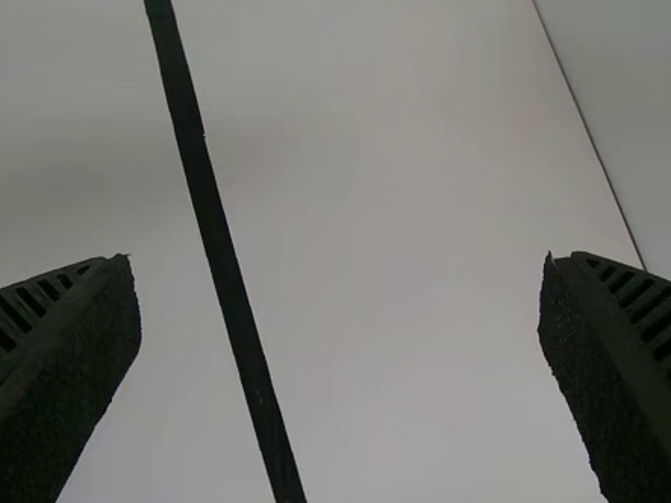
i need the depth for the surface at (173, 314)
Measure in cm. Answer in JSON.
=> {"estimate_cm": 38.2}
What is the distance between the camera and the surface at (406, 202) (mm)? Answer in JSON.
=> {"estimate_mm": 430}
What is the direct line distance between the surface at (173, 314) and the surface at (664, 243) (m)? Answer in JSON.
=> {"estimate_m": 0.355}
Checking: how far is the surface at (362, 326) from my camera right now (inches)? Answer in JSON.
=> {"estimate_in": 15.8}
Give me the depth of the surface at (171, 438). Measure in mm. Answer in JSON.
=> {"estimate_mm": 363}
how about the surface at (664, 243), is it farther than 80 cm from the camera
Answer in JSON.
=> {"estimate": false}
